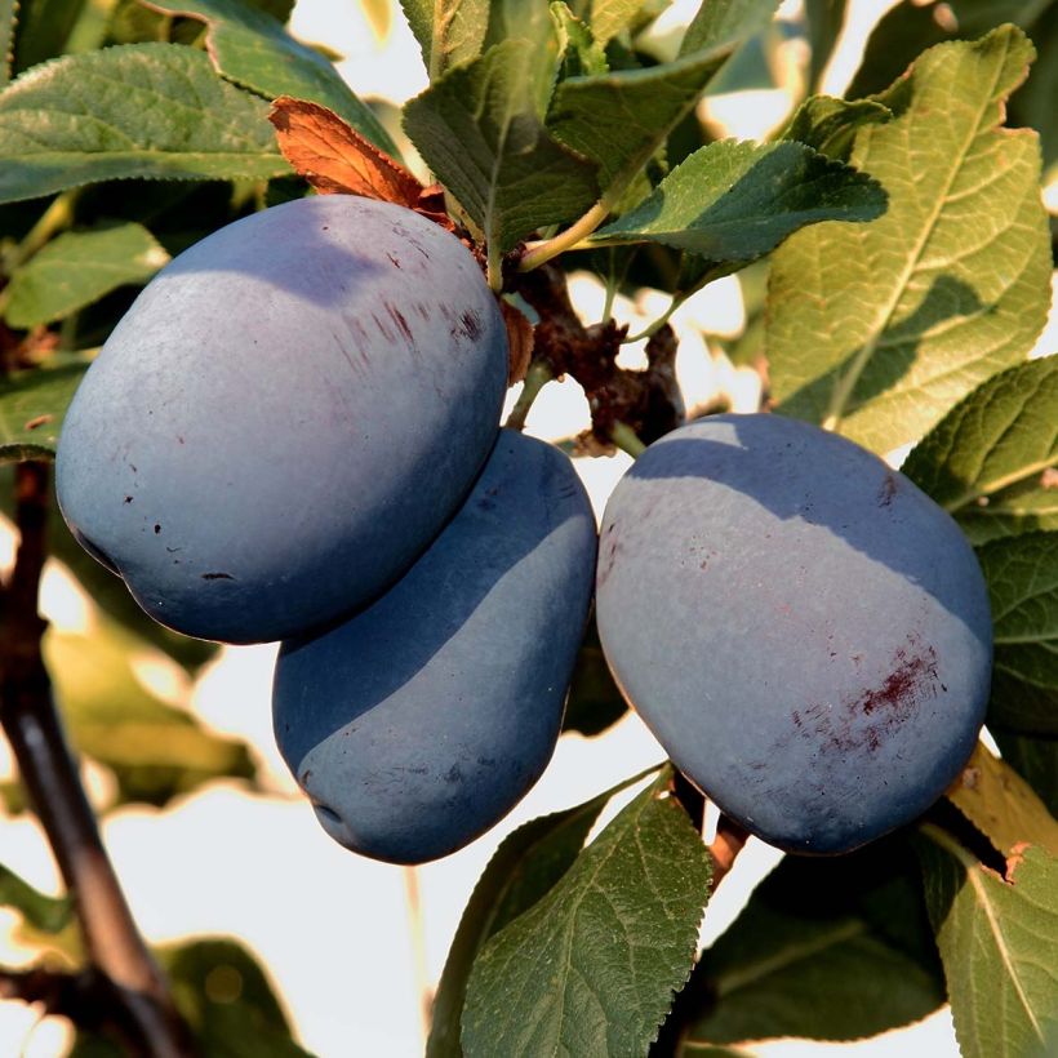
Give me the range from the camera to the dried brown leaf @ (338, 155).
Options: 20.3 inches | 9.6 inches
9.6 inches

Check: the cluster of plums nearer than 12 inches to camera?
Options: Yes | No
Yes

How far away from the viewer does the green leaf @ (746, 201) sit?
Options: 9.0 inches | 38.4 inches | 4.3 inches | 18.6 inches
9.0 inches

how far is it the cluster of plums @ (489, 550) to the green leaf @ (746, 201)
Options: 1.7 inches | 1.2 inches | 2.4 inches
1.7 inches

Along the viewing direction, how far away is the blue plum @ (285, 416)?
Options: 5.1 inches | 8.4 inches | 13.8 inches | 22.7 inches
8.4 inches

